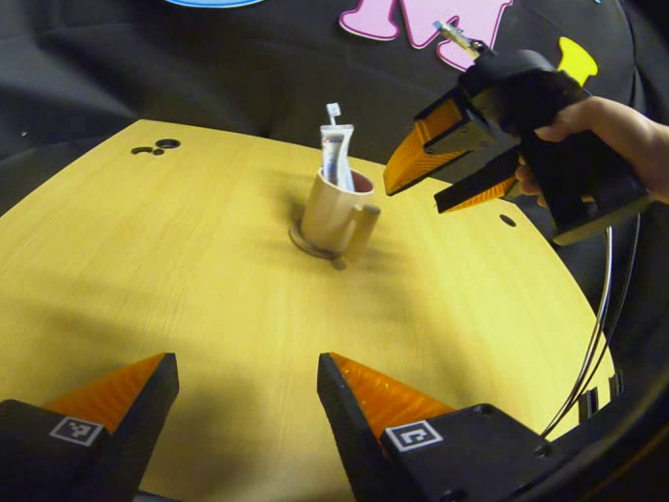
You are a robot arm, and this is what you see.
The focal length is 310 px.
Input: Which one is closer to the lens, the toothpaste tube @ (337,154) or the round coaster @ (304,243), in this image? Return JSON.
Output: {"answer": "toothpaste tube"}
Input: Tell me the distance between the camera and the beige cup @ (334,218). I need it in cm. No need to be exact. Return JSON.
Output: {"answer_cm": 37}
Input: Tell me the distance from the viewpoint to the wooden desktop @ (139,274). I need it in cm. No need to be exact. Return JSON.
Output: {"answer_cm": 27}
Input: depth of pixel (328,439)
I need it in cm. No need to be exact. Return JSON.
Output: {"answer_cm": 21}
